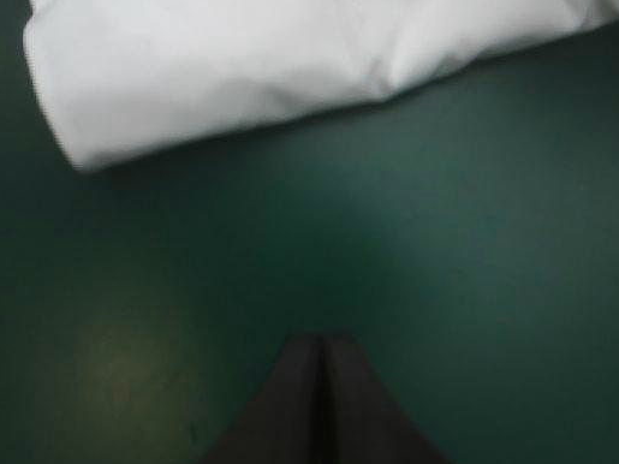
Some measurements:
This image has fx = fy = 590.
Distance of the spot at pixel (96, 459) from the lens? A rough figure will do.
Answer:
Roughly 12 in from the viewpoint.
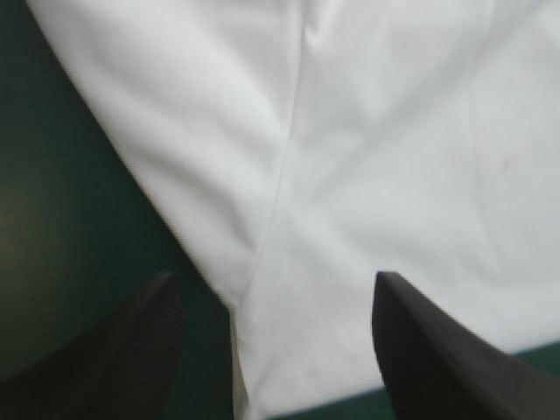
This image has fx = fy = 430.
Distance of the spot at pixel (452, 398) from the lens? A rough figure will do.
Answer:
Roughly 3 in from the viewpoint.
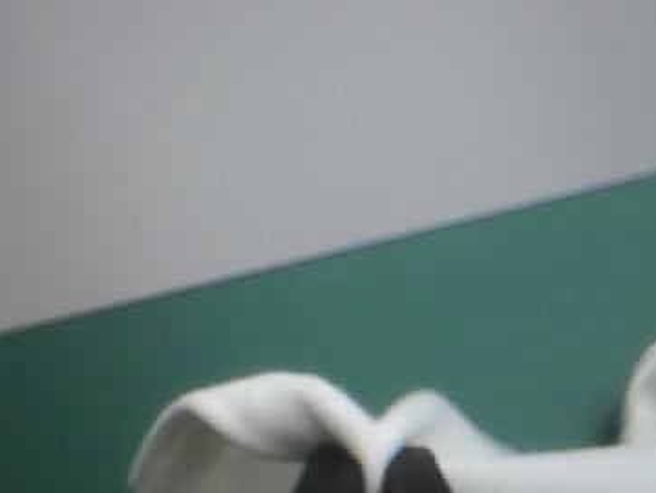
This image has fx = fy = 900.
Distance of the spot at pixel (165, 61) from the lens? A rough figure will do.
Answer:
Roughly 23 in from the viewpoint.
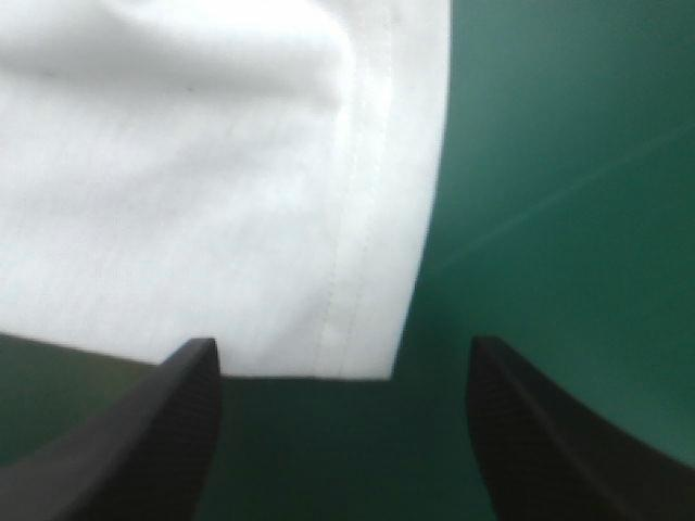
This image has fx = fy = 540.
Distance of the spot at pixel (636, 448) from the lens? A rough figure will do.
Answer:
Roughly 3 in from the viewpoint.
